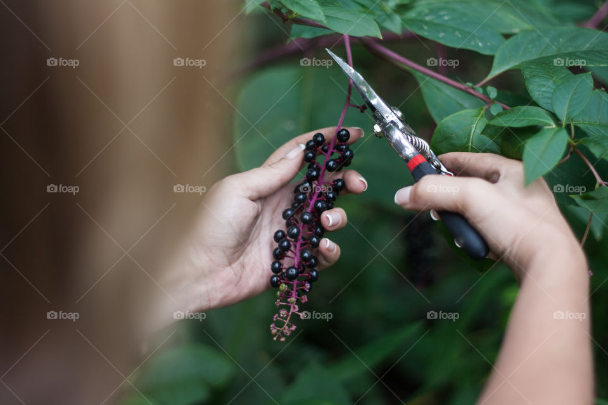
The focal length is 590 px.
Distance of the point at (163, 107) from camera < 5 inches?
No.
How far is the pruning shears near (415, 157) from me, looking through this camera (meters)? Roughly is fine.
About 0.40 meters.
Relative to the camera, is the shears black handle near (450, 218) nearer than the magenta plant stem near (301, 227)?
Yes.
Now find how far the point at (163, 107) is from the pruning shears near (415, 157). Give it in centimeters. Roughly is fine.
About 20 centimeters.
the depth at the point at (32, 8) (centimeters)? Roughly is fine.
About 24 centimeters.
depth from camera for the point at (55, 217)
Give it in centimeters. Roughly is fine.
About 26 centimeters.
